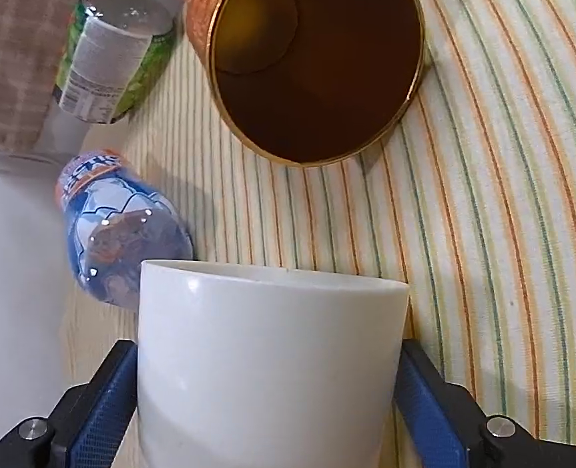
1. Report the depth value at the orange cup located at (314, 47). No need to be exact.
14 cm
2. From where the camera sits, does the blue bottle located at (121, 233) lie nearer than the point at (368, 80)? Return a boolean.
false
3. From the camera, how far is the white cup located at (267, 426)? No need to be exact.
8 cm
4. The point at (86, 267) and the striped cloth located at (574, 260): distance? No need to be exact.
19 cm
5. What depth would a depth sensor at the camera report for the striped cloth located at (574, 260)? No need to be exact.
8 cm
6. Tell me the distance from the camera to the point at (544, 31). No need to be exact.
9 cm
